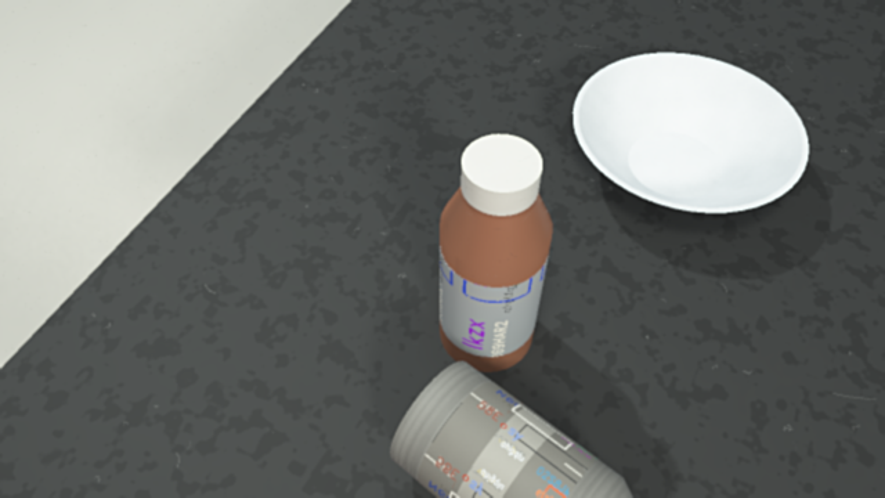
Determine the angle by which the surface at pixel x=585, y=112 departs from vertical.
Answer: 45 deg.
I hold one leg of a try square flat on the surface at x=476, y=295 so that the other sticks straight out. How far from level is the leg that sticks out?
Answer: 0 deg.
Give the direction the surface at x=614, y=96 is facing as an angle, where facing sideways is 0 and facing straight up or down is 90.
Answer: 48 deg.
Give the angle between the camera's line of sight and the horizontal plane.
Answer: 52 deg.
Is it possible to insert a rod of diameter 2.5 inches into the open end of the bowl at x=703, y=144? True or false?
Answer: True.
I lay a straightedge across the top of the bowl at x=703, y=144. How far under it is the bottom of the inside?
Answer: 1.2 inches.
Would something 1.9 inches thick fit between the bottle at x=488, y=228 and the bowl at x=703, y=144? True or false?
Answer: True.
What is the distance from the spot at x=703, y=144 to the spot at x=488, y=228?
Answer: 8.8 inches.
